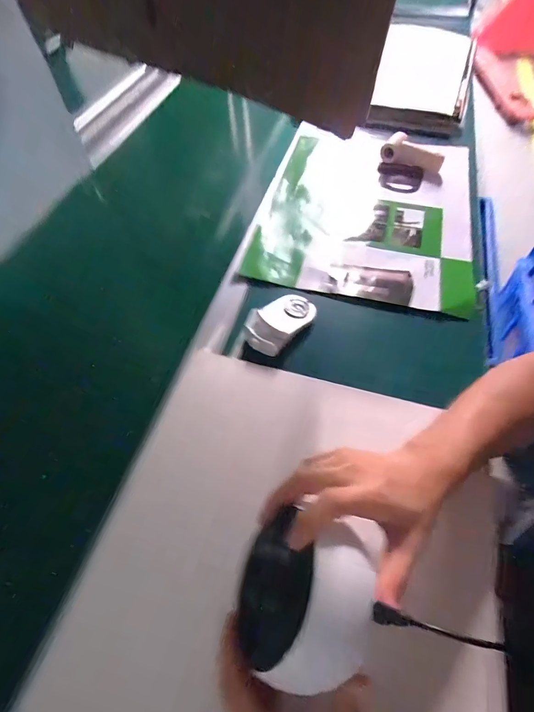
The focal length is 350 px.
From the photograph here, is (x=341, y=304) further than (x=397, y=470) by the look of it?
Yes

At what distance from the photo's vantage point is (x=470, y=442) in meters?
0.341

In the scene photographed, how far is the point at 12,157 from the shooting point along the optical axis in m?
0.785

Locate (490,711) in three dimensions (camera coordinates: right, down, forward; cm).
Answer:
(20.5, 32.7, 32.1)

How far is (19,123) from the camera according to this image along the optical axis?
2.405ft

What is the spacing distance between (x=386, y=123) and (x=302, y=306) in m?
0.624

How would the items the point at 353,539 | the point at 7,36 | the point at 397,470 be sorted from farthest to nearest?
the point at 7,36 → the point at 397,470 → the point at 353,539

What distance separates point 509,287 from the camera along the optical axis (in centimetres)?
122.1

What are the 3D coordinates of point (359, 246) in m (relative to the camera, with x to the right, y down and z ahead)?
(0.159, -0.188, 0.599)

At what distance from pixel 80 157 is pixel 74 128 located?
7.2cm

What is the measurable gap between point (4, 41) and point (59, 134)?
15.4 cm

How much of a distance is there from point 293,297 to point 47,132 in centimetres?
68.2

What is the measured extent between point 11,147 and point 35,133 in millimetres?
72

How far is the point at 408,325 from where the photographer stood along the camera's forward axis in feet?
1.727

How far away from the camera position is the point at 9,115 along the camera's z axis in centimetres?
72.1

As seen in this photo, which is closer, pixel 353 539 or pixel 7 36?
pixel 353 539

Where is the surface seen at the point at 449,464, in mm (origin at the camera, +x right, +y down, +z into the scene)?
(165, 99, 317)

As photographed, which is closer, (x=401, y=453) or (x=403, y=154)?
(x=401, y=453)

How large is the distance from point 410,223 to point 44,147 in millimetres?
796

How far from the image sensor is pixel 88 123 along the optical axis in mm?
692

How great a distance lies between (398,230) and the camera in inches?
24.61

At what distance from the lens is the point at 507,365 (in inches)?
16.41

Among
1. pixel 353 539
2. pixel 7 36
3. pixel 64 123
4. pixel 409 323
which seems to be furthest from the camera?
pixel 64 123
